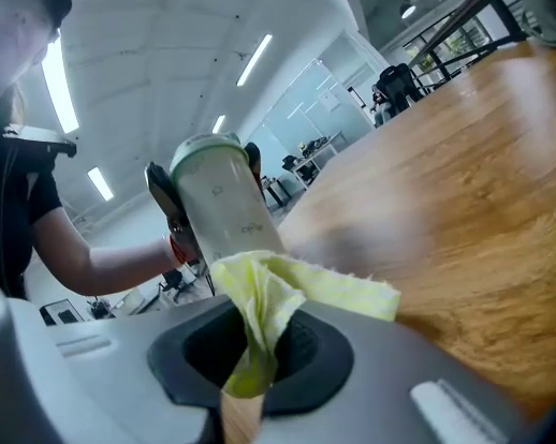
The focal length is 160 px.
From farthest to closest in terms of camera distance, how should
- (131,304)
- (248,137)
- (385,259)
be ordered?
(248,137) → (131,304) → (385,259)

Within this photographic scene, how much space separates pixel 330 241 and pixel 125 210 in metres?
5.348

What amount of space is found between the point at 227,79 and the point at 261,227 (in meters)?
4.830

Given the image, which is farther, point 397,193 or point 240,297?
point 397,193

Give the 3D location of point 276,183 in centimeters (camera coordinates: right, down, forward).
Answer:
(-3.6, -112.1, 469.1)

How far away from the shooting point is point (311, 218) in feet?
1.127

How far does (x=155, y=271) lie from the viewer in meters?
0.255

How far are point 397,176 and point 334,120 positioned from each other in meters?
4.000

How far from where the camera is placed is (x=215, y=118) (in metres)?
4.270

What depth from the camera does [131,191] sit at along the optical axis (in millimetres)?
3507

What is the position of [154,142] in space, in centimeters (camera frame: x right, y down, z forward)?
(-326.3, -212.5, 326.4)

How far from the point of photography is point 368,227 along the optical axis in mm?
190

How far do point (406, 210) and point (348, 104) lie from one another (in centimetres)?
409.0

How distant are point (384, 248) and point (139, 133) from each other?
15.152ft

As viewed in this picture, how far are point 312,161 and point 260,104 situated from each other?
7.171ft

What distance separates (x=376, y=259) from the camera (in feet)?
0.480

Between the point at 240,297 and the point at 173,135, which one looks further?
the point at 173,135

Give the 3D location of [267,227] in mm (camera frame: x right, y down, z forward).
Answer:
(-9, 5, 146)

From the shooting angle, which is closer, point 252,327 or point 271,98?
point 252,327

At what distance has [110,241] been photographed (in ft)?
9.776

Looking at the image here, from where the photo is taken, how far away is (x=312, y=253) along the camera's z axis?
23.1 centimetres

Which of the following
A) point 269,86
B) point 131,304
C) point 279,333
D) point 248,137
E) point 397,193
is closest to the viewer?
point 279,333

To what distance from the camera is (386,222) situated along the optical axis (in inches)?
6.82
